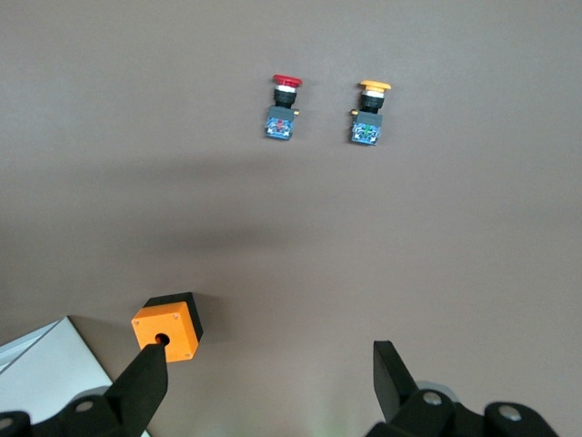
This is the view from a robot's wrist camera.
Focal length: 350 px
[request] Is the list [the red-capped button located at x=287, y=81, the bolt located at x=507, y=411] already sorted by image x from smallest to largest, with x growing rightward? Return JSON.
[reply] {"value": "yes"}
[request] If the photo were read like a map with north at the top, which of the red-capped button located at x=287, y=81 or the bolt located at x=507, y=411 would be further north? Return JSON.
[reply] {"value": "the red-capped button"}
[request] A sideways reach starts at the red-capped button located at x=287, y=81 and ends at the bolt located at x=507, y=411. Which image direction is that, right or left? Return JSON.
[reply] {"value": "right"}
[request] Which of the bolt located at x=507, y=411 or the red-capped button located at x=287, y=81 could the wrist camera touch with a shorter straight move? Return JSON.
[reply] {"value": "the bolt"}
